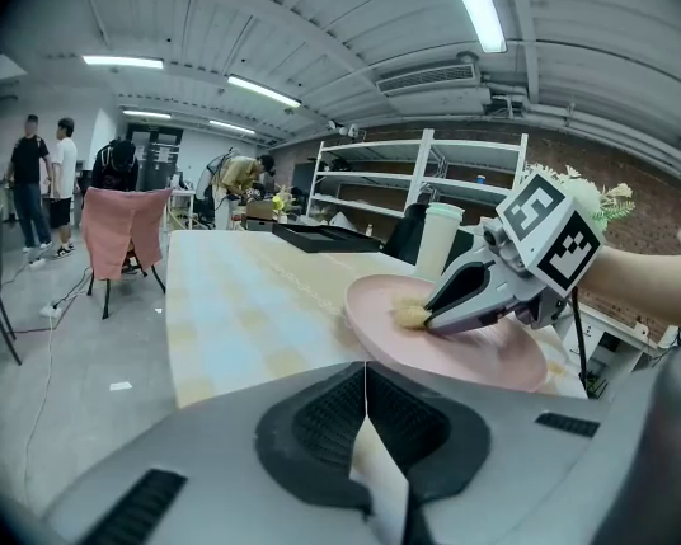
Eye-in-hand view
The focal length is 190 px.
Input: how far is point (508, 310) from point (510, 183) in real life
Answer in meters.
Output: Approximately 2.409 meters
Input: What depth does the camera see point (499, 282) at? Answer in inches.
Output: Approximately 5.9 inches
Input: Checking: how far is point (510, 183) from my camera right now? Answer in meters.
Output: Approximately 1.526 meters
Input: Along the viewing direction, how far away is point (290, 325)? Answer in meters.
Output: Approximately 0.196 meters
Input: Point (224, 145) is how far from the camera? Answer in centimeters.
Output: Approximately 453.2 centimeters
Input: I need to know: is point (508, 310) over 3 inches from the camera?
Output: Yes
